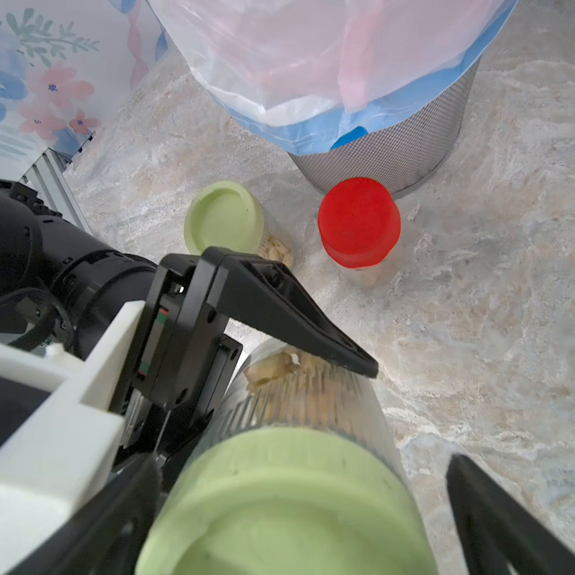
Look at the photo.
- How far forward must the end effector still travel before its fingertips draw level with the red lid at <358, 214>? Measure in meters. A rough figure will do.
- 0.21m
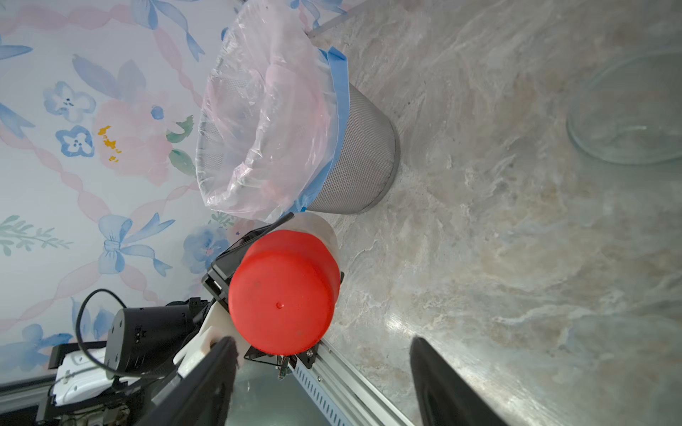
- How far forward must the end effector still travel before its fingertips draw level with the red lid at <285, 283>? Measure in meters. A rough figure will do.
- 0.04m
